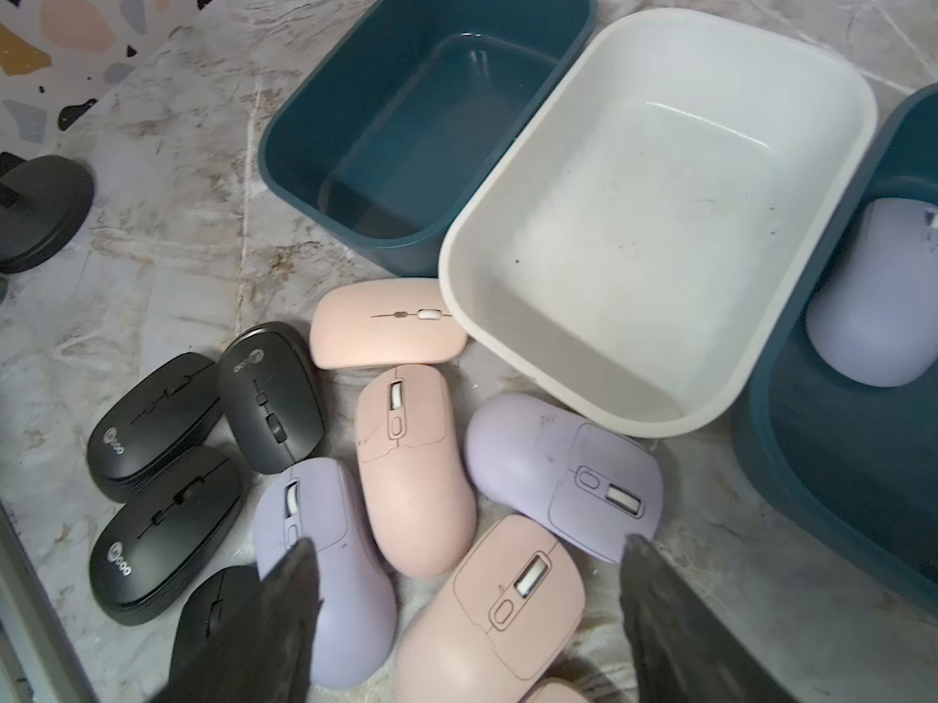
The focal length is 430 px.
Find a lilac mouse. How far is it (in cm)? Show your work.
Pixel: (551, 465)
Edge pixels: (468, 427), (658, 520)
Apparent span = sqrt((658 - 468)^2 + (520 - 427)^2) = 212 px
True span ≈ 10.8 cm
Depth = focal length * true span / apparent span = 430 * 10.8 / 212 = 21.9 cm
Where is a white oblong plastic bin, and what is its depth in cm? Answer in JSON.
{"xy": [632, 238], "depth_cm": 29.1}
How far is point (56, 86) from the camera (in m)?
0.480
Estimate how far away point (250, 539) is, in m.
0.269
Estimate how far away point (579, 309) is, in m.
0.282
